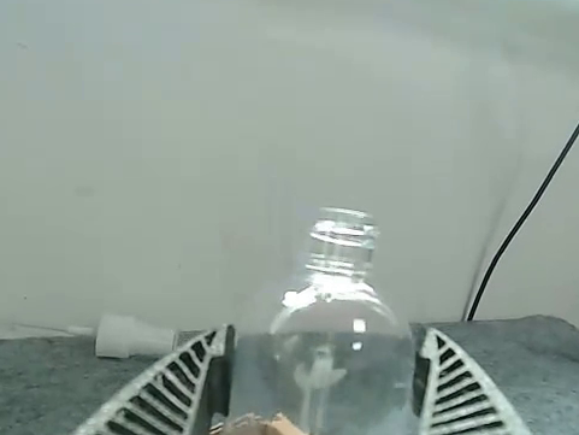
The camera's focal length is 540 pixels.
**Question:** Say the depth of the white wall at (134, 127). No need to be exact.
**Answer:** 30 cm

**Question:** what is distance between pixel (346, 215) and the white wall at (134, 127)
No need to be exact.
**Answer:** 15 cm

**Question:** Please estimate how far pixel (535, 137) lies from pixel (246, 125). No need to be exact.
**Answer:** 22 cm

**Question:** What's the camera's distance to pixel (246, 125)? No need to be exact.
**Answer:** 32 cm

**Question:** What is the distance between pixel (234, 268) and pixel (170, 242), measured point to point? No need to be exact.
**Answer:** 4 cm

